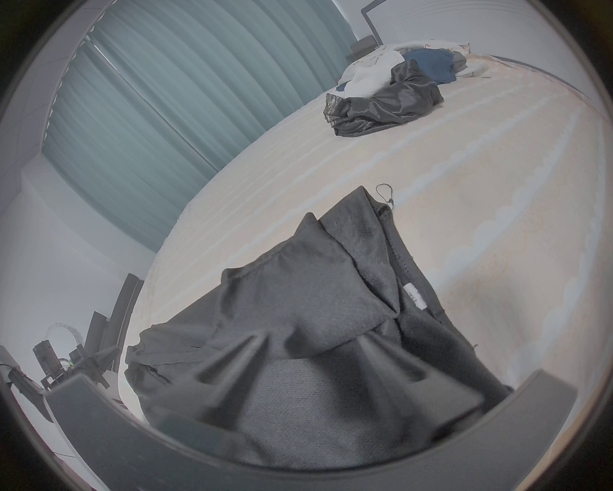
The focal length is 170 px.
Depth order question: does the spot at pixel [181, 143] come after the spot at pixel [350, 152] going away from the camera? Reply YES or NO.

YES.

If you stretched a string from the spot at pixel [412, 278] straight to the spot at pixel [350, 152], how long would it be?

20.9 centimetres.

Tell me which of the spot at pixel [213, 115] and the spot at pixel [168, 183] is more distant from the lens.

The spot at pixel [168, 183].

